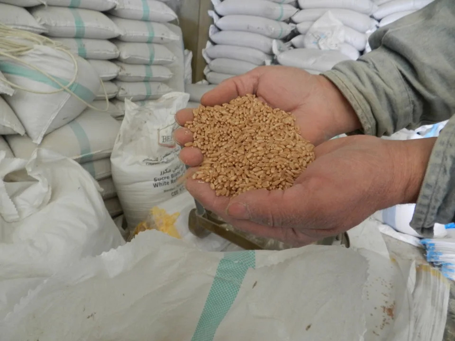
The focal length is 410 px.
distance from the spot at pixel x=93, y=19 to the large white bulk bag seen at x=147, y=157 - 74 centimetres
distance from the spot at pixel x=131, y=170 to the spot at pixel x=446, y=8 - 131 centimetres
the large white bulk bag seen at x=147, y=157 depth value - 176 centimetres
